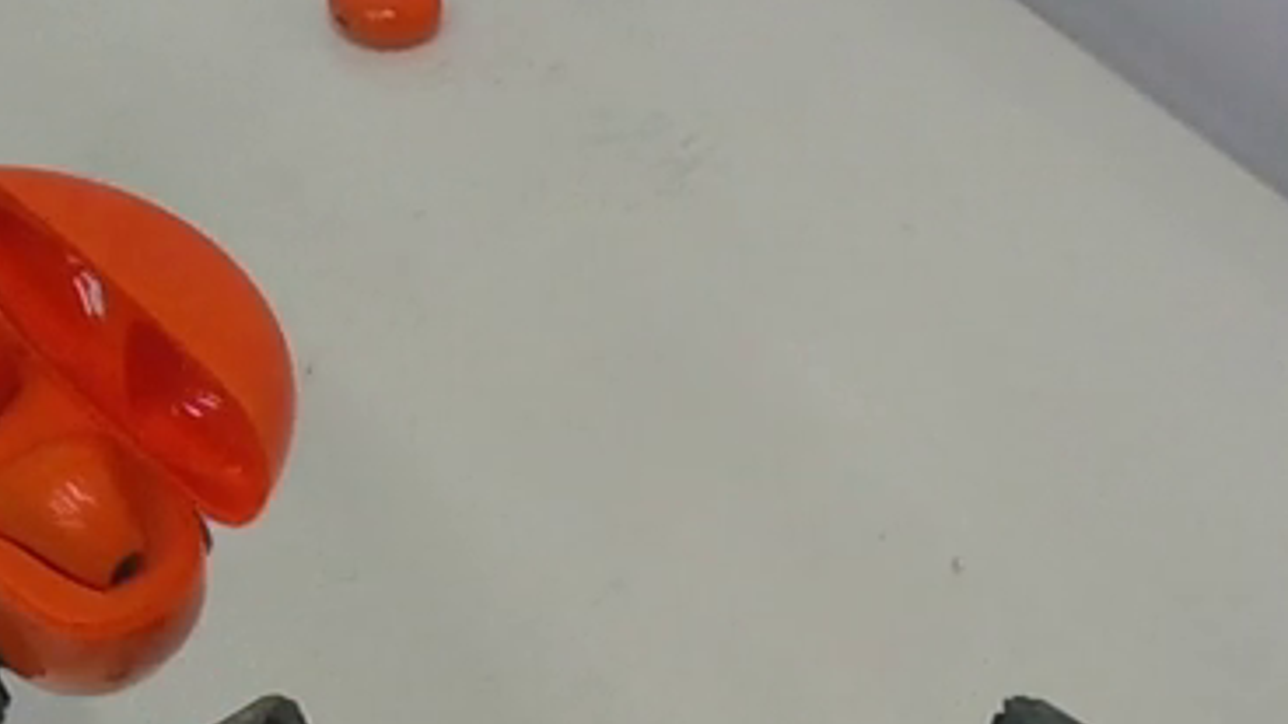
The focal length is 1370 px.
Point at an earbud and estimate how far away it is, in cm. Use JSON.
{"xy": [57, 501], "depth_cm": 13.4}
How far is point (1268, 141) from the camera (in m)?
0.64
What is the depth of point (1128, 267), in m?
0.58
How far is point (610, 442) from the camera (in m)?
0.48
